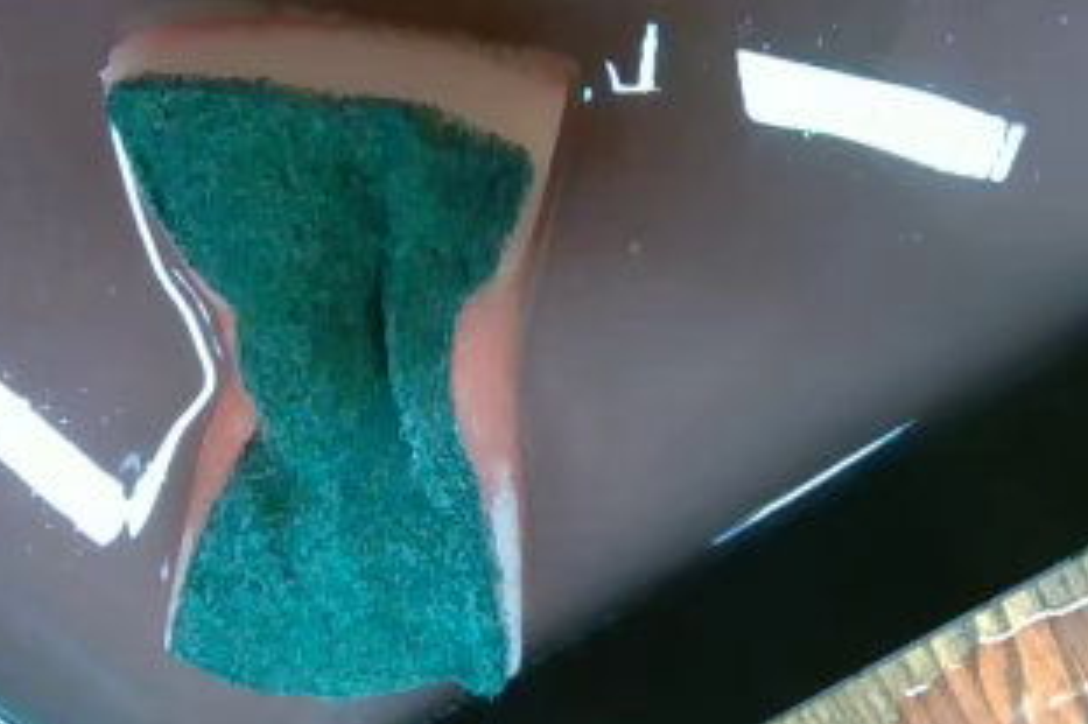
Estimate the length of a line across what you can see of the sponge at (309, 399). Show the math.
True size ≈ 8.8 cm
Endpoints: (284, 690), (342, 24)
Size in the image = √((342 − 284)² + (690 − 24)²) = 669 px
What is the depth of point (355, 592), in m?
0.151
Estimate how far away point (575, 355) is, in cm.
17.2
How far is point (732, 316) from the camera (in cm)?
17.2
